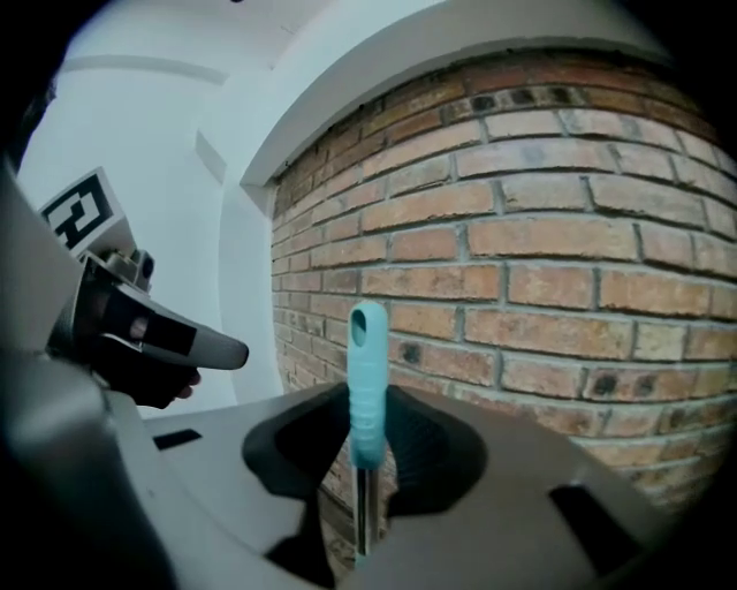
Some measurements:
(1) Checking: how far is the surface at (379, 169) from my camera right now, in cm?
Solution: 29.3 cm.
(2) Checking: how far is the surface at (354, 226) from my camera right now, in cm?
Solution: 33.9 cm.
(3) Checking: how far is the surface at (509, 304) from my camera right now, in cm?
Solution: 18.2 cm.
(4) Checking: how far is the surface at (427, 140) from my camera right now, in cm?
Solution: 22.8 cm.
(5) Checking: how far is the surface at (236, 347) from my camera right now, in cm?
Solution: 11.9 cm.
(6) Checking: how far is the surface at (409, 373) from my camera right now, in cm?
Solution: 27.4 cm.
(7) Tell me the distance from the viewpoint to the surface at (488, 377). Answer in cm.
Solution: 19.7 cm.
(8) Between the surface at (427, 140) and the surface at (379, 169), how far is it, in cm?
Solution: 10.5 cm.
